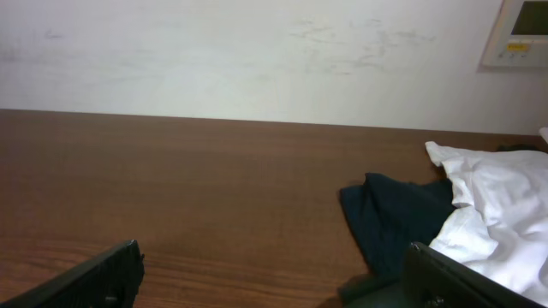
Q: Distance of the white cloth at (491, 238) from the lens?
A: Around 31.0 cm.
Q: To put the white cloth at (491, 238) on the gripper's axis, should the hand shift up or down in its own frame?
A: Down.
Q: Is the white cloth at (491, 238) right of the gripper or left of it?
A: Right.
